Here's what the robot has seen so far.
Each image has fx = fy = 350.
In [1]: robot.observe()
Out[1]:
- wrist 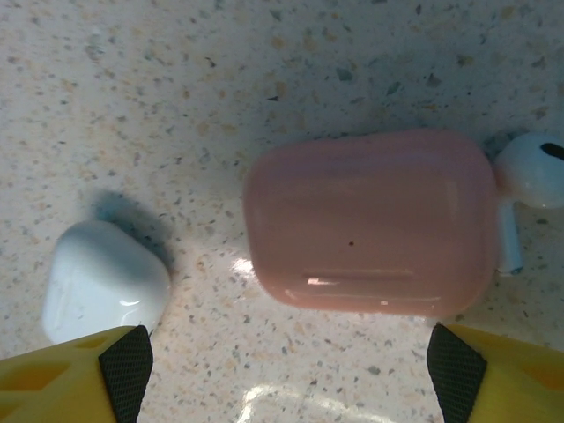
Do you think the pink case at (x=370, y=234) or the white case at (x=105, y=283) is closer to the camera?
the pink case
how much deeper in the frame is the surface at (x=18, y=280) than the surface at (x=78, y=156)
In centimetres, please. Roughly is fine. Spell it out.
four centimetres
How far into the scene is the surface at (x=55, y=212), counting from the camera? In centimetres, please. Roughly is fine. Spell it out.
fourteen centimetres
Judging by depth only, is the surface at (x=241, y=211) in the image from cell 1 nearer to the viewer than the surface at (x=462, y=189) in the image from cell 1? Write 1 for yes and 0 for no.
0
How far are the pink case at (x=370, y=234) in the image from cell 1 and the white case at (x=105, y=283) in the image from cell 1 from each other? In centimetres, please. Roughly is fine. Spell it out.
nine centimetres
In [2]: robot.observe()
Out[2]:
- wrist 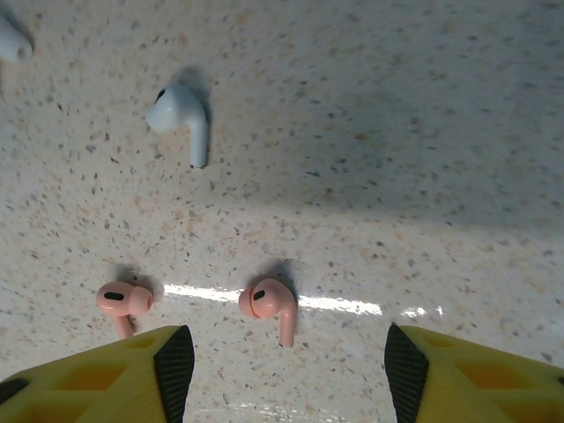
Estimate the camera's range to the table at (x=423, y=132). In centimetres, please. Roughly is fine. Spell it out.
twelve centimetres
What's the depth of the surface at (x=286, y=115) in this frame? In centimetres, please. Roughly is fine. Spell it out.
thirteen centimetres
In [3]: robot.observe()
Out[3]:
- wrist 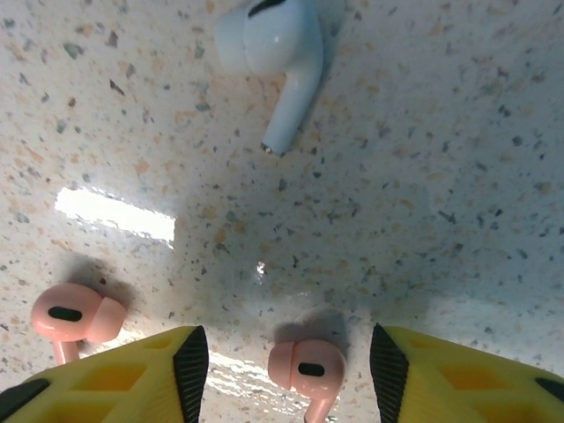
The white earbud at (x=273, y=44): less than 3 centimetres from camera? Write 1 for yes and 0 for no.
0
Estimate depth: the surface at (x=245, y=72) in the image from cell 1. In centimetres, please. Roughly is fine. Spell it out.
ten centimetres
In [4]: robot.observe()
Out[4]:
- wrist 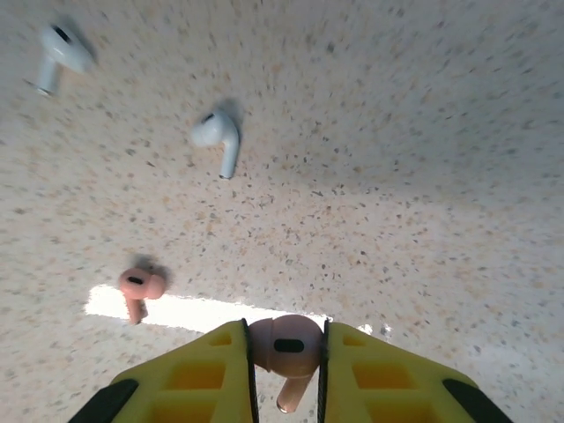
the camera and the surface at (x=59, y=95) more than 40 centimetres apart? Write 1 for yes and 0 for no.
0
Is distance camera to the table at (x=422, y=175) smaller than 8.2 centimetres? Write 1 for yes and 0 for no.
0
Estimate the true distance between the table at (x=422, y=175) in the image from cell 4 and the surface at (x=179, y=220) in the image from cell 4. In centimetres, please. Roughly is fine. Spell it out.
twelve centimetres
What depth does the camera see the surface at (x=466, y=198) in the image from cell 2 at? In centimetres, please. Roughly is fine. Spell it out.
thirteen centimetres
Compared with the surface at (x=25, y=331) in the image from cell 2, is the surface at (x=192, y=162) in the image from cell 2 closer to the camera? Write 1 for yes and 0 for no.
1
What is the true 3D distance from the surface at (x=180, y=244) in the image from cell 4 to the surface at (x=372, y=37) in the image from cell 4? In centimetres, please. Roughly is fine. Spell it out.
fourteen centimetres
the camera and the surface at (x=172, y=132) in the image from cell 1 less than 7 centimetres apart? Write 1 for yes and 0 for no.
0
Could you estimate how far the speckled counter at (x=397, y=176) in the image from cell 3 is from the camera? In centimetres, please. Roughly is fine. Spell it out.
eight centimetres
